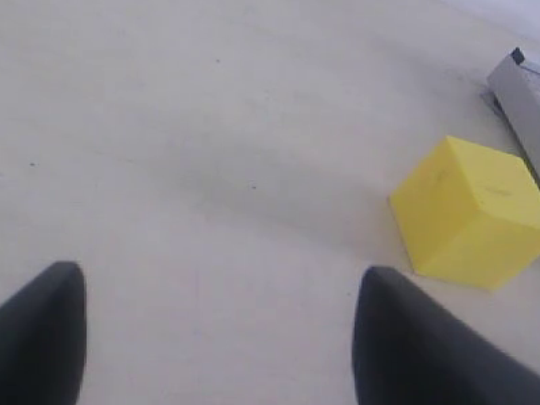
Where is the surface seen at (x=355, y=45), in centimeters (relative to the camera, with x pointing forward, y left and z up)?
(55.5, -7.3, 13.4)

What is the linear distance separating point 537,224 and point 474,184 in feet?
0.131

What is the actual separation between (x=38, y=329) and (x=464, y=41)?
646 millimetres

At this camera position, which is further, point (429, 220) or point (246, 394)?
point (429, 220)

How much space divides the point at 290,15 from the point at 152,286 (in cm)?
31.2

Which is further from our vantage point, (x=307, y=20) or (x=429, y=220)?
(x=307, y=20)

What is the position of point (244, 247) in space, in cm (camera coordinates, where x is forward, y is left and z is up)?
(34.7, 1.4, -2.4)

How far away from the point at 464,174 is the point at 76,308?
30.3cm

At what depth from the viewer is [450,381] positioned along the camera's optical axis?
0.275 feet

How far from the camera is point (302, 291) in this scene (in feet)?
1.136

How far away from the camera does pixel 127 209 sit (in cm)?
32.5

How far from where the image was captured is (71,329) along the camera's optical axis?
4.20 inches

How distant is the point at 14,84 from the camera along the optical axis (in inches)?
13.46

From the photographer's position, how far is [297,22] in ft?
1.755

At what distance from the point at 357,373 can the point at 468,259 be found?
28.4 cm

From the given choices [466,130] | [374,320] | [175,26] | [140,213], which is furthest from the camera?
[466,130]

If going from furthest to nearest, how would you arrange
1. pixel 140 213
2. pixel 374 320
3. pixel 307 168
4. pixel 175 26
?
pixel 175 26
pixel 307 168
pixel 140 213
pixel 374 320

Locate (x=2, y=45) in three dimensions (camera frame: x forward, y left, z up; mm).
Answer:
(356, 152, 89)

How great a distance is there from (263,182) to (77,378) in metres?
0.279

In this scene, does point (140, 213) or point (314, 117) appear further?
point (314, 117)

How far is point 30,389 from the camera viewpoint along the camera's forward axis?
8.8 centimetres

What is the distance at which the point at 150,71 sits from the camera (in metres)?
0.404

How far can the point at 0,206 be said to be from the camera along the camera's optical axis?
0.957 feet
